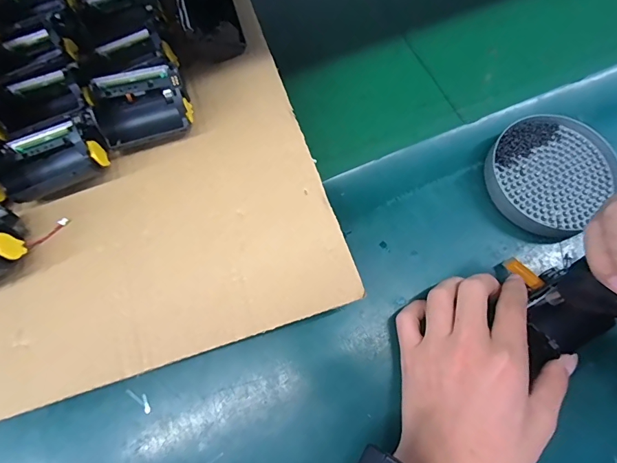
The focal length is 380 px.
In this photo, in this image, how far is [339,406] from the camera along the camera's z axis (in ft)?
0.972

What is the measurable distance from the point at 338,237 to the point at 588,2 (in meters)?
0.451

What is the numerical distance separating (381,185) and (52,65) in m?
0.290

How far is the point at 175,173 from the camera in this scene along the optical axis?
312 mm

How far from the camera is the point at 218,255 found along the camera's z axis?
28.1 centimetres

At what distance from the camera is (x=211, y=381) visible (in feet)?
0.991

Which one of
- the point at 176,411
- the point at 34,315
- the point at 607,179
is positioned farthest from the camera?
the point at 607,179

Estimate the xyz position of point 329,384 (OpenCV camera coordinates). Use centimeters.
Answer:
(1.6, 12.1, 30.1)

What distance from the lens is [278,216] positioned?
0.295 metres

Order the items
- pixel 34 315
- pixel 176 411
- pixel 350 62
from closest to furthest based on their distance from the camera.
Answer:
1. pixel 34 315
2. pixel 176 411
3. pixel 350 62

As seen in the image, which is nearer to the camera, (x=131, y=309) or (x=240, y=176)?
(x=131, y=309)

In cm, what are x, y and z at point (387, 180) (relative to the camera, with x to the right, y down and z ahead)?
(7.4, -4.7, 35.6)

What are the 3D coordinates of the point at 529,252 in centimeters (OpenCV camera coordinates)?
(19.7, 1.9, 33.7)

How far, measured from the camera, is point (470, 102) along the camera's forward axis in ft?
1.325

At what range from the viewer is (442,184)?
0.359 m

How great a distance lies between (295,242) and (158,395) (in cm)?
16.0

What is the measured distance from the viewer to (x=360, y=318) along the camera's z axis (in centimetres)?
31.7

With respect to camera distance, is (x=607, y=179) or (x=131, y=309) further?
(x=607, y=179)

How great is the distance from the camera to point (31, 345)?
0.257 m

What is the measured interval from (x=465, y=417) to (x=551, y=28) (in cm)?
44.9

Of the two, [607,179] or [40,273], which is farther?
[607,179]

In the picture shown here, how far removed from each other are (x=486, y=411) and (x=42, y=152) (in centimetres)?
36.7

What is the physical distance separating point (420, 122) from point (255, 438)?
0.330 meters
